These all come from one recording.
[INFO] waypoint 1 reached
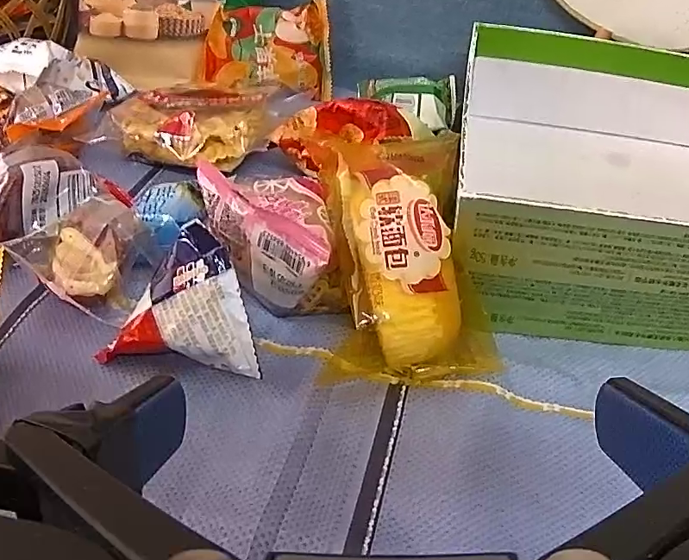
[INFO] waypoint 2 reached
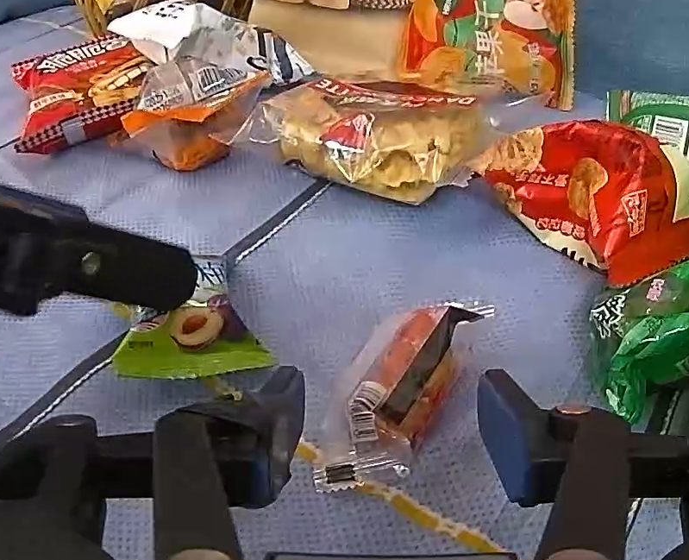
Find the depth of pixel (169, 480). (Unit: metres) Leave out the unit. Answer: 0.076
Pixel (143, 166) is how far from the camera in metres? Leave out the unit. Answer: 0.291
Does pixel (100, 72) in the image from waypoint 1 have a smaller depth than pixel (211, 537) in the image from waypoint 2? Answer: no
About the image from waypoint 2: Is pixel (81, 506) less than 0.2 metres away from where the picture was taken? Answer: yes
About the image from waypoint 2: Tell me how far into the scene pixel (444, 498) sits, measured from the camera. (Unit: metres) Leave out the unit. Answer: 0.159
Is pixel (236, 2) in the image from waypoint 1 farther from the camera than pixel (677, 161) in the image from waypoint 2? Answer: yes
